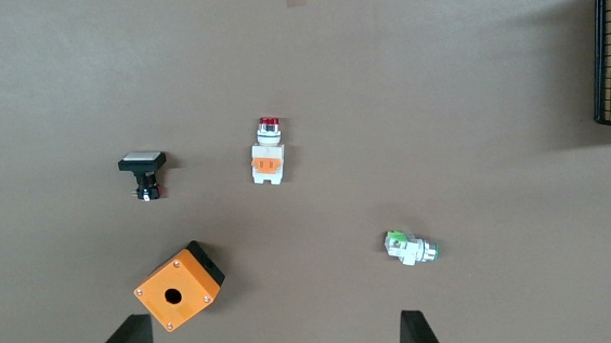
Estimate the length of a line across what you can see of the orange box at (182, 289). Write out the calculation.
True size ≈ 7.5 cm
Endpoints: (163, 265), (200, 311)
Size in the image = √((200 - 163)² + (311 - 265)²) = 59 px
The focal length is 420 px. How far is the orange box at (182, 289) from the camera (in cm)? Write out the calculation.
Depth = focal length · true size / size in the image = 420 · 7.5 / 59 = 53.4 cm
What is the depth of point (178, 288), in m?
0.518
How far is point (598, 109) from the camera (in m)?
0.510
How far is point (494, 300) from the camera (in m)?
0.570
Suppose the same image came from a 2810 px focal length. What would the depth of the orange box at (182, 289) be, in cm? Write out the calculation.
Depth = focal length · true size / size in the image = 2810 · 7.5 / 59 = 357.2 cm
